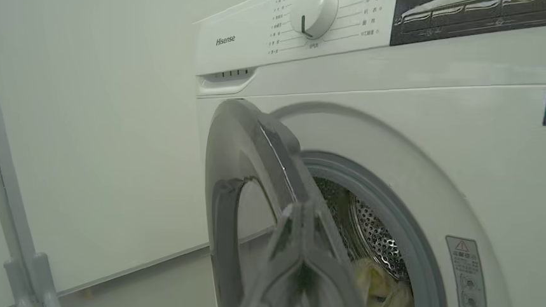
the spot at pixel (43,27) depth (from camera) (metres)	1.003
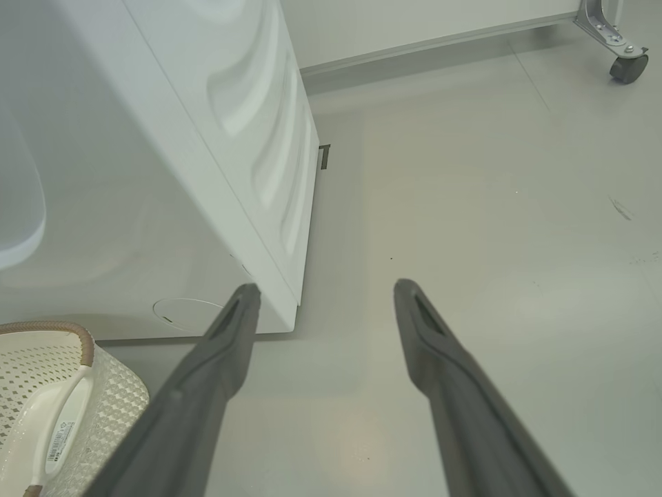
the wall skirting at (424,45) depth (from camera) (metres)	0.741
